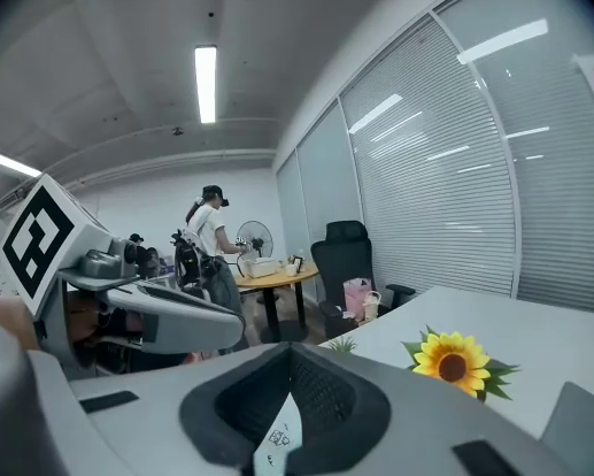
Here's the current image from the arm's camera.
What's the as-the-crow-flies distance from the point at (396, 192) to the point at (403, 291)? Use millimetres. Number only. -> 689
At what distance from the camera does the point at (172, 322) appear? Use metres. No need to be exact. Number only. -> 0.08
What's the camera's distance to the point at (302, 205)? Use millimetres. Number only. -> 2438
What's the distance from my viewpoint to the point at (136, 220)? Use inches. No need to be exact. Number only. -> 96
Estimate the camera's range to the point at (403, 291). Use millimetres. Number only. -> 1035
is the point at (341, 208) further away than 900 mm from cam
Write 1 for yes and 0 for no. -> 1
